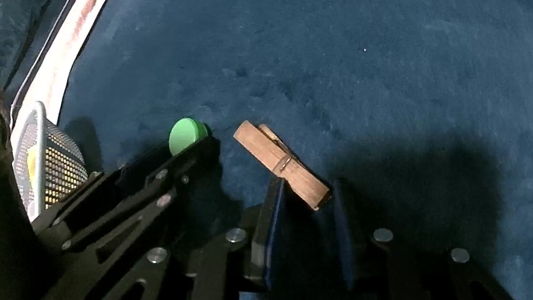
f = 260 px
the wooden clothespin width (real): 15 mm
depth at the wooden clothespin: 139 mm
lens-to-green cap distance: 151 mm
